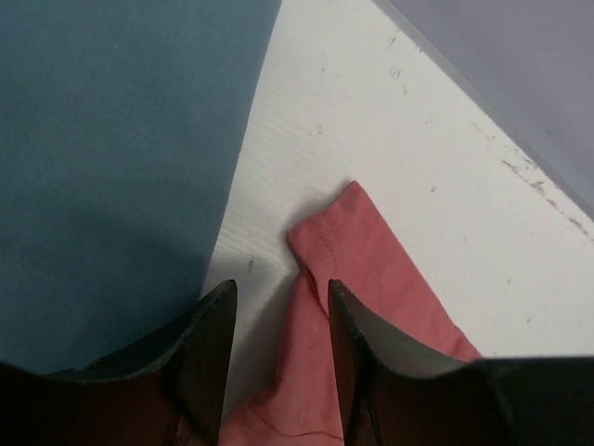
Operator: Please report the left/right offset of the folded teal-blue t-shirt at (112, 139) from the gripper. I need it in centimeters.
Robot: Left: 5.1 centimeters.
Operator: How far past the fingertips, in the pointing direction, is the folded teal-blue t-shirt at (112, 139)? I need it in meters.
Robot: 0.014 meters.
